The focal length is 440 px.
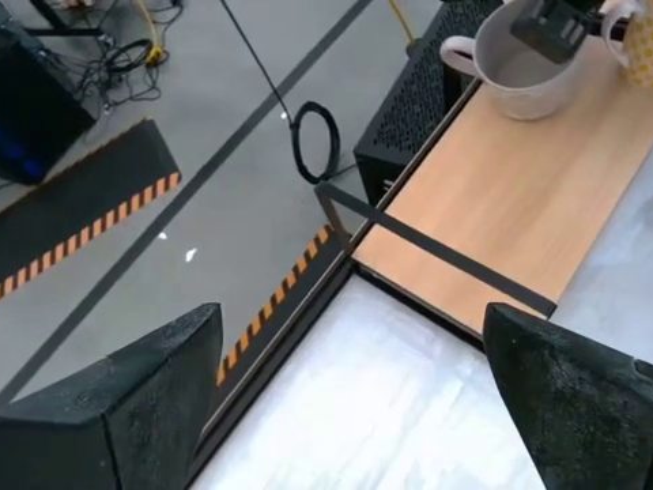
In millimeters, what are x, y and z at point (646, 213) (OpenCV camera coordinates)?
(343, -34, 476)

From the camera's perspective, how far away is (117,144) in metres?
2.077

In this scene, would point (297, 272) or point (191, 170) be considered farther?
point (191, 170)

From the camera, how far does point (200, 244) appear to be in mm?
1675

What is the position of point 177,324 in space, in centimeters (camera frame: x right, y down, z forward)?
(-3.1, 1.7, 9.1)

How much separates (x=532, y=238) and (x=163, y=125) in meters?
1.964

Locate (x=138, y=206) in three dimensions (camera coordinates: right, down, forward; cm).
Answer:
(-80.4, -16.5, 185.3)

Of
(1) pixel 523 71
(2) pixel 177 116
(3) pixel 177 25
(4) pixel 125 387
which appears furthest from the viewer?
(3) pixel 177 25

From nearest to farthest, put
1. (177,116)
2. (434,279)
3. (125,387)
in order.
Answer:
(125,387), (434,279), (177,116)

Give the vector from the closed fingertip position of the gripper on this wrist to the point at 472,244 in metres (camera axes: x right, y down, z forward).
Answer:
(0.142, -0.021, 0.346)

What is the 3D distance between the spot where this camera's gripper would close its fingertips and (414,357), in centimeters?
37.8

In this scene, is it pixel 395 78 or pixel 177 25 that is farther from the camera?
pixel 177 25

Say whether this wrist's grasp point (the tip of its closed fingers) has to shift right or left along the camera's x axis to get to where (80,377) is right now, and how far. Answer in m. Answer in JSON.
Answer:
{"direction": "left", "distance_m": 0.046}

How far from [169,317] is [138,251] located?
1.155ft

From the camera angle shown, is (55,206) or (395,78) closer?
(395,78)

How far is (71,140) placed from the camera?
84.66 inches

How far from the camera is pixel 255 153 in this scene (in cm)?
182.1

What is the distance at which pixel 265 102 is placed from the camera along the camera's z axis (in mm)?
1948

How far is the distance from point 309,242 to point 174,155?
82.2 centimetres

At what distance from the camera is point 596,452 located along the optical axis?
0.234ft

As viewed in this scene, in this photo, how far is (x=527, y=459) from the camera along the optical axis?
1.307 feet

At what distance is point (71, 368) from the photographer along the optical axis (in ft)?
5.115

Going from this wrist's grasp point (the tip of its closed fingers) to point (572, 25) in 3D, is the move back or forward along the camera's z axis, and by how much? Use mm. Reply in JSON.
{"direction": "forward", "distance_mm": 253}

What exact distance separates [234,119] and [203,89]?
12.14 inches

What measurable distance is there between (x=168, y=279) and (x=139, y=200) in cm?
44.5

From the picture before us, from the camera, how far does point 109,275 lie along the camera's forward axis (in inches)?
67.54

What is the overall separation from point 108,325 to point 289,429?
1385mm
